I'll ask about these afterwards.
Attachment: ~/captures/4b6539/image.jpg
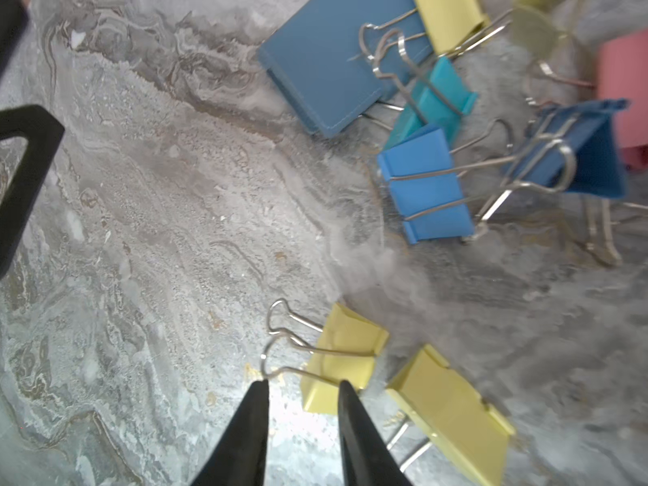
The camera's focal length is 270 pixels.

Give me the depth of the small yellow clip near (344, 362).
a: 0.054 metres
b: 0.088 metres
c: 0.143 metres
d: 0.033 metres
c

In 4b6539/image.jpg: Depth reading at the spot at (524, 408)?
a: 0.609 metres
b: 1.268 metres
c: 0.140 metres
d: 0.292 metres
c

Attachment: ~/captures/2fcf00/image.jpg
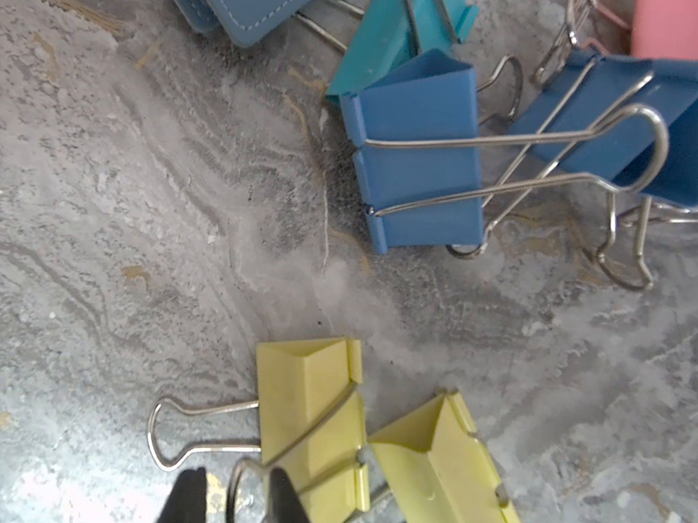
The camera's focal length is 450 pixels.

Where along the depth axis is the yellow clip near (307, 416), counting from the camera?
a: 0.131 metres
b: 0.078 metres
a

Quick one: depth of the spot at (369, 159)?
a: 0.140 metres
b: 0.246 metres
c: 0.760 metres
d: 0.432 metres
a

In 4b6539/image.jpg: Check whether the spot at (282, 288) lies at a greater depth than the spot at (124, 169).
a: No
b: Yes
a

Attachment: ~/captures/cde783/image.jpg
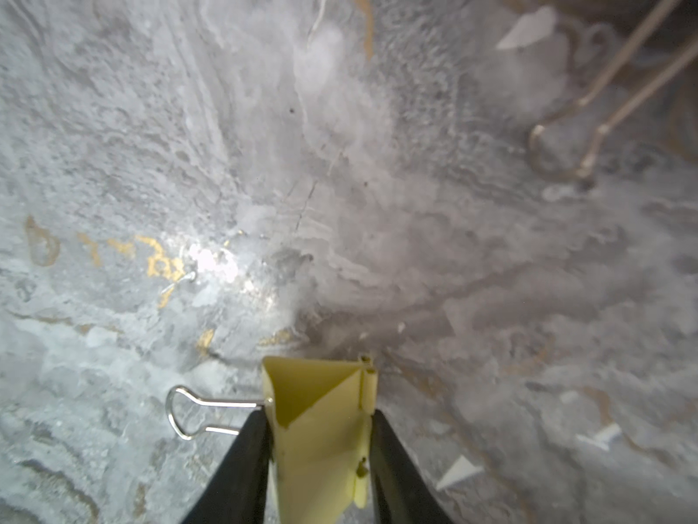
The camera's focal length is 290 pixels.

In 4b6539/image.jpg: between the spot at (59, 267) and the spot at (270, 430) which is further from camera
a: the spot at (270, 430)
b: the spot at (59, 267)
b

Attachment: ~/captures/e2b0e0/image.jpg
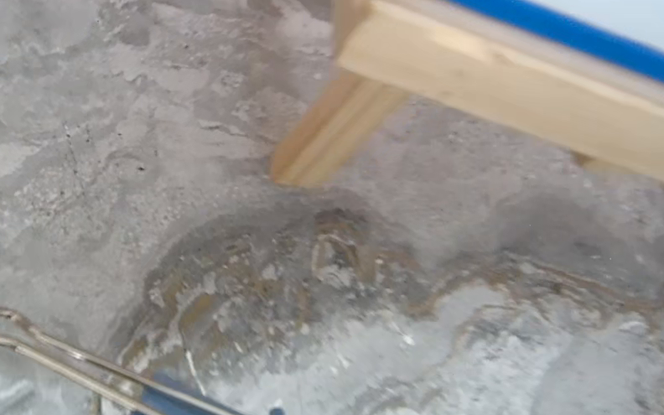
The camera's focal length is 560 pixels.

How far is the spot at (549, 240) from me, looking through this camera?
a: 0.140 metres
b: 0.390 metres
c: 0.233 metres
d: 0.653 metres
c

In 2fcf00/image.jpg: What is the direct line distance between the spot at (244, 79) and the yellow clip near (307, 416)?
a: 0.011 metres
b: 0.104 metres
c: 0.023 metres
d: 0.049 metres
b

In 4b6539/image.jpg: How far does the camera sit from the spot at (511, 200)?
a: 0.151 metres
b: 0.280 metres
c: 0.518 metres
a

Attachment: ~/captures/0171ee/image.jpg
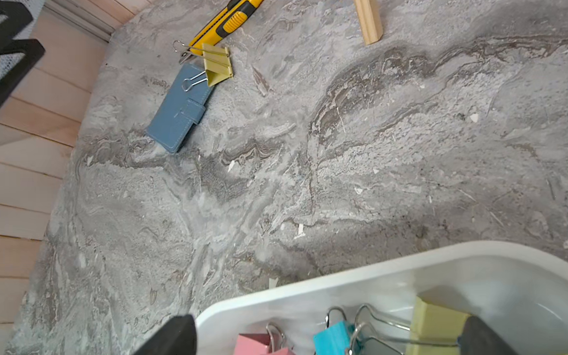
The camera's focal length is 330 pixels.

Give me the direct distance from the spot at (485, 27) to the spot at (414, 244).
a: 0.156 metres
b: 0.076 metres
a

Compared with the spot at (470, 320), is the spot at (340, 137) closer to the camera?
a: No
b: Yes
a

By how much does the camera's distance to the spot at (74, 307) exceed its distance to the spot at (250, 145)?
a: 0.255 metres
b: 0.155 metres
b

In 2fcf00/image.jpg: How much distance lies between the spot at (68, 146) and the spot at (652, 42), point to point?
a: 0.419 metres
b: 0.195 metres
b

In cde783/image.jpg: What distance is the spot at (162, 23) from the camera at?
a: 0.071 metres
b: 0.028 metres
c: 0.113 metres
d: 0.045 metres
a

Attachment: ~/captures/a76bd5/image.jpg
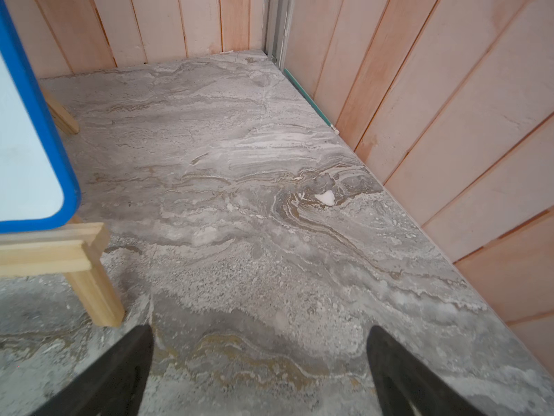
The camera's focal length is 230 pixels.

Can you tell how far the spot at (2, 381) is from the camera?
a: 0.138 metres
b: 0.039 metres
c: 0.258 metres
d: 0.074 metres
a

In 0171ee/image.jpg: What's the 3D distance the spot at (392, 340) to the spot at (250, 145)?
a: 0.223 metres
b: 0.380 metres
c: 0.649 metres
a

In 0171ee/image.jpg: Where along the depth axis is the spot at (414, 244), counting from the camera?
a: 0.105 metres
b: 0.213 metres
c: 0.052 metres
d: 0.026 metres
b

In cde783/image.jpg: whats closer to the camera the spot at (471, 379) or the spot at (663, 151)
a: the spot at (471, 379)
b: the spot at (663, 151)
b

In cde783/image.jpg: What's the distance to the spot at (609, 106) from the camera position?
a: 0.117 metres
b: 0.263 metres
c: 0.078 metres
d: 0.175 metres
c

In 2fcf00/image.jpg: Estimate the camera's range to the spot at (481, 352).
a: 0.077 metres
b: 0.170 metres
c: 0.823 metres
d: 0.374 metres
b

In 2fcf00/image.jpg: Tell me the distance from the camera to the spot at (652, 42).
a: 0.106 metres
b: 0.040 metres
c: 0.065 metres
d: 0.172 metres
d

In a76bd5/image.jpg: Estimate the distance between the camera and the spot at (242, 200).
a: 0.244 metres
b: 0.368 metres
a

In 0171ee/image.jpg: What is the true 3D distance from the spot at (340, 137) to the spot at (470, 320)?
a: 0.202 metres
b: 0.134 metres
a

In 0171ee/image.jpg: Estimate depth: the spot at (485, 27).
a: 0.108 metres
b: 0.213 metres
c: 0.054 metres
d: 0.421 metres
b

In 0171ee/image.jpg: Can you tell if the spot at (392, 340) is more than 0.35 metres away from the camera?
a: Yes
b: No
b

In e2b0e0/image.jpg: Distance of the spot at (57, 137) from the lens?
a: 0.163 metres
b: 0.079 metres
a

